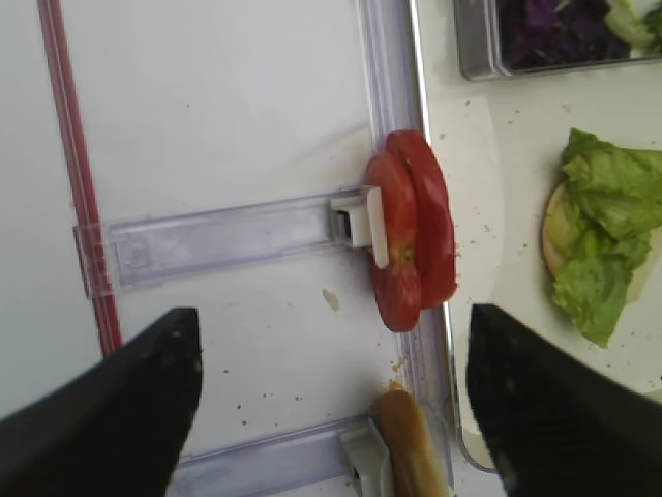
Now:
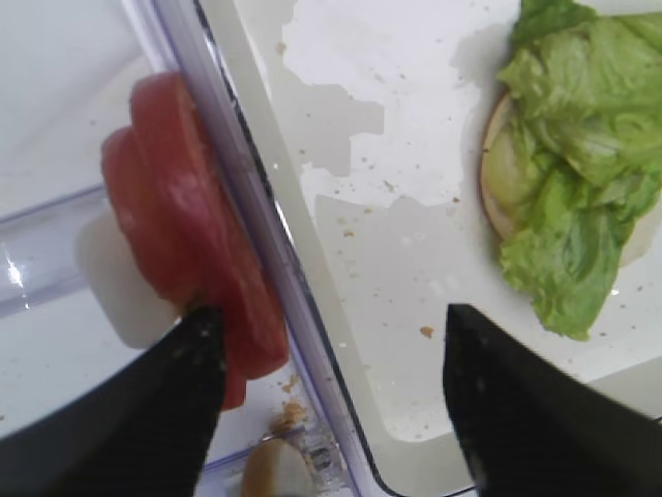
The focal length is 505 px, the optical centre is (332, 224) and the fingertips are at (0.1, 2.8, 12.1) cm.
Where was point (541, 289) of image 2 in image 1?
[579, 307]
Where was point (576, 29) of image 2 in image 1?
[606, 149]
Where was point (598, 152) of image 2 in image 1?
[617, 217]
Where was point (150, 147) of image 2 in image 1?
[414, 159]
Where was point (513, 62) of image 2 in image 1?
[571, 161]
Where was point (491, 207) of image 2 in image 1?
[549, 250]
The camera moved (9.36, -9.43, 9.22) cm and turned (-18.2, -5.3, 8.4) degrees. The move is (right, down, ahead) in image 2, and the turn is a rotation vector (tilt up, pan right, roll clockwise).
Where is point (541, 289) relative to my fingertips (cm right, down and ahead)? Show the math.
Match in image 1: (579, 307)
Lens distortion: small
With the camera's turn undone = (579, 307) rotated by (18.2, 5.3, -8.4) degrees = (641, 103)
Parallax in y = 103 - 289 = -186 px
Pixels from centre = 103 - 224 = -121 px
Depth = (focal length × move down - pixels from centre × move ahead) / parallax = (505 × (-9.43) - (-121) × 9.22) / (-186) = (-4762.15 - (-1115.62)) / (-186) = -3646.53 / (-186) = 19.6 cm
Right of the camera = (x - centre x) × depth / focal length = (541 - 332) × 19.6 / 505 = 8.1 cm
Down from the camera = (y - centre y) × depth / focal length = (289 - 224) × 19.6 / 505 = 2.5 cm
From the fingertips = (right, down, depth) - fingertips = (8.1, 2.5, 19.6) - (0.1, 2.8, 12.1) = (8.0, -0.3, 7.5) cm
Is that point where the fingertips would close? no
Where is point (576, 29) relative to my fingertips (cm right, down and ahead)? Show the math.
Match in image 1: (606, 149)
Lens distortion: small
With the camera's turn undone = (606, 149) rotated by (18.2, 5.3, -8.4) degrees = (680, -93)
Parallax in y = -93 - 29 = -122 px
Pixels from centre = -93 - 224 = -317 px
Depth = (focal length × move down - pixels from centre × move ahead) / parallax = (505 × (-9.43) - (-317) × 9.22) / (-122) = (-4762.15 - (-2922.74)) / (-122) = -1839.41 / (-122) = 15.1 cm
Right of the camera ≈ 7.2 cm
Down from the camera ≈ -5.7 cm
From the fingertips = (right, down, depth) - fingertips = (7.2, -5.7, 15.1) - (0.1, 2.8, 12.1) = (7.1, -8.5, 3.0) cm
Is that point where the fingertips would close? no
